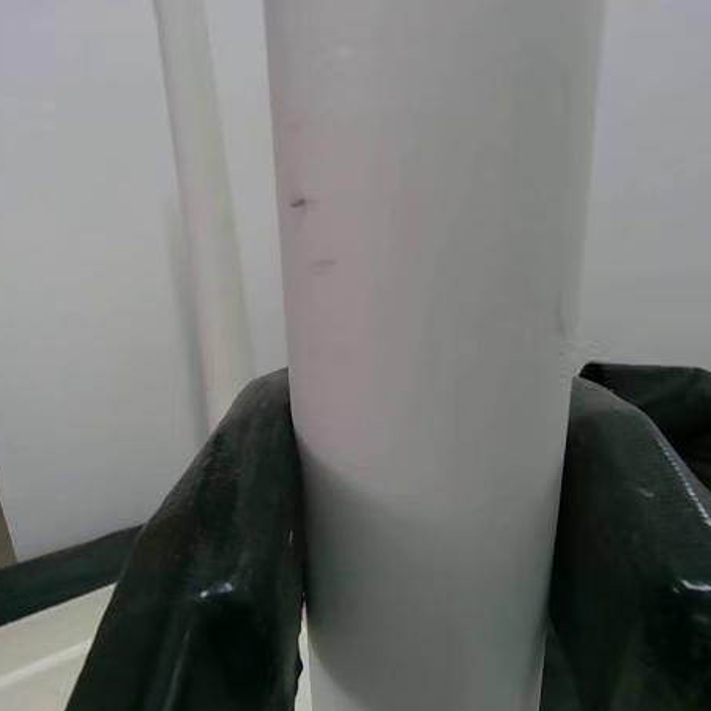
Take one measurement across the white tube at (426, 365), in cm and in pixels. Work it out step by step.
Actual size ≈ 3.0 cm
Edge pixels: (290, 365), (571, 365)
Size in pixels = 571 - 290 = 281 px
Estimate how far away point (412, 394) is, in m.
0.063
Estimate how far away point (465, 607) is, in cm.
7.0
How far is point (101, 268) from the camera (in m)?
0.465
